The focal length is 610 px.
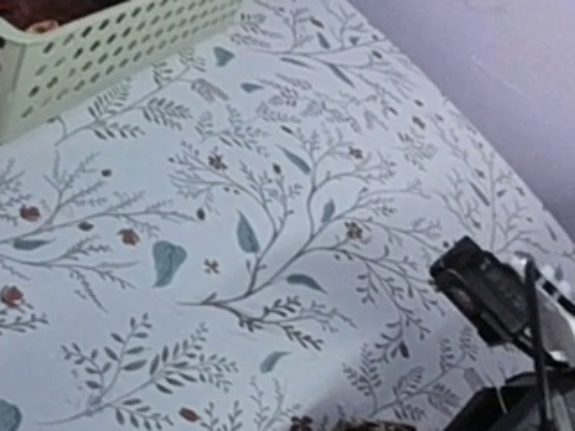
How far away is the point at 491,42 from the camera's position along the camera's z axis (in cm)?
68.1

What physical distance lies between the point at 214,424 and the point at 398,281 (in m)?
0.185

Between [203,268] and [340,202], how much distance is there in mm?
139

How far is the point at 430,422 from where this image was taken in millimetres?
349

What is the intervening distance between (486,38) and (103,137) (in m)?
0.498

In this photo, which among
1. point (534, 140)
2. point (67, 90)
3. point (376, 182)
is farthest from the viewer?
point (534, 140)

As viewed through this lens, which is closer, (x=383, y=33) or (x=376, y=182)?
(x=376, y=182)

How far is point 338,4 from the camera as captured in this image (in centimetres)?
69.3

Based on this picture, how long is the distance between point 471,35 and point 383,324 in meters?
0.452

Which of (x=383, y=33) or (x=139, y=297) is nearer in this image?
(x=139, y=297)

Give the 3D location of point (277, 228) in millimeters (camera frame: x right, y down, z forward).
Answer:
(-6, 9, 390)

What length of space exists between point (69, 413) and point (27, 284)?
69 mm

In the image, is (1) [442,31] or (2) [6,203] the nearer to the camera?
(2) [6,203]

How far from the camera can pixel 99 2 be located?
36.9 centimetres

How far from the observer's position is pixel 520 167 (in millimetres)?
699

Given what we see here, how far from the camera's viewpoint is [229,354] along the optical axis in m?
0.309

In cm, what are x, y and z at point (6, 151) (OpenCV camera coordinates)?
(-15.8, -3.9, 32.1)

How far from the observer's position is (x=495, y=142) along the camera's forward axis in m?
0.713

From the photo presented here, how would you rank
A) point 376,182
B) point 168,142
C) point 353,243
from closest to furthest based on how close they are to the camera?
1. point 168,142
2. point 353,243
3. point 376,182

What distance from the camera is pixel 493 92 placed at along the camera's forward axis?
0.698 meters

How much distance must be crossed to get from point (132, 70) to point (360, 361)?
245 millimetres

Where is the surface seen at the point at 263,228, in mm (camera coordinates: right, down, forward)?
(-15, 8, 383)

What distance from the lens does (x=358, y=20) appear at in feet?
2.261
